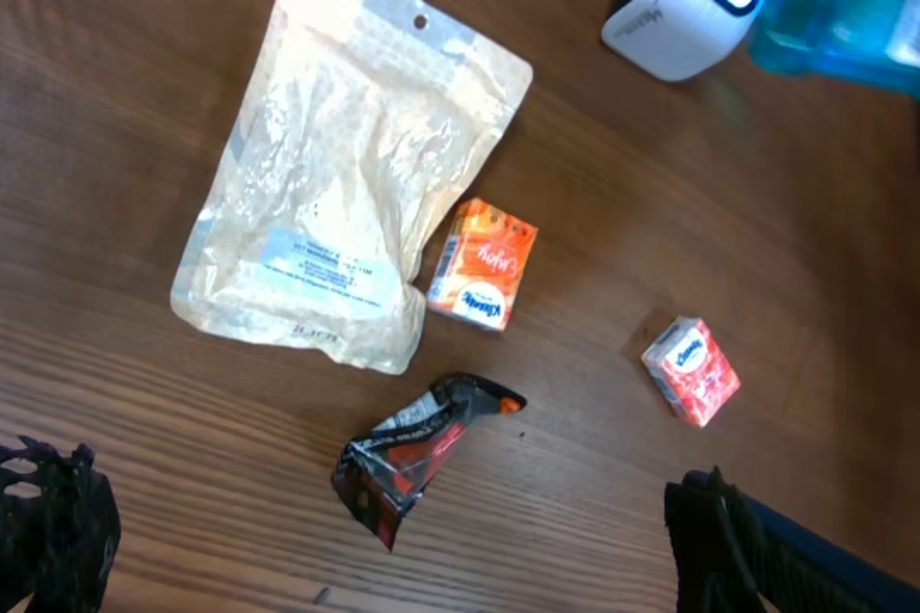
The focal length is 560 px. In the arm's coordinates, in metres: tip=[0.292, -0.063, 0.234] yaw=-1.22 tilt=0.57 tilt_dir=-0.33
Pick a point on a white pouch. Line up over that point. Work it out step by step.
White pouch: at (338, 188)
Where the gripper would land: (239, 352)
Gap right in the picture ≈ 0.051 m
Gap up in the picture ≈ 0.095 m
Picture right, in the arm's axes = (cos(yaw), sin(yaw)) = (cos(-1.22), sin(-1.22)) = (0.344, -0.939)
Picture up, in the arm's axes = (-sin(yaw), cos(yaw)) = (0.939, 0.344)
Move = gap right · picture right + gap up · picture up = 0.051 · (0.344, -0.939) + 0.095 · (0.939, 0.344) = (0.107, -0.015) m
New position = tip + move = (0.292, -0.063) + (0.107, -0.015) = (0.399, -0.078) m
Distance to move = √(0.107² + (-0.015)²) = 0.108 m
Already lined up (within 0.02 m)? 0.108 ≥ 0.02, so no
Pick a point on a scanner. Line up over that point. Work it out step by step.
Scanner: at (677, 31)
Where the gripper would land: (239, 352)
Gap right in the picture ≈ 0.289 m
Gap up in the picture ≈ 0.222 m
Picture right, in the arm's axes = (cos(yaw), sin(yaw)) = (cos(-1.22), sin(-1.22)) = (0.344, -0.939)
Picture up, in the arm's axes = (-sin(yaw), cos(yaw)) = (0.939, 0.344)
Move = gap right · picture right + gap up · picture up = 0.289 · (0.344, -0.939) + 0.222 · (0.939, 0.344) = (0.308, -0.195) m
New position = tip + move = (0.292, -0.063) + (0.308, -0.195) = (0.600, -0.258) m
Distance to move = √(0.308² + (-0.195)²) = 0.365 m
Already lined up (within 0.02 m)? 0.365 ≥ 0.02, so no
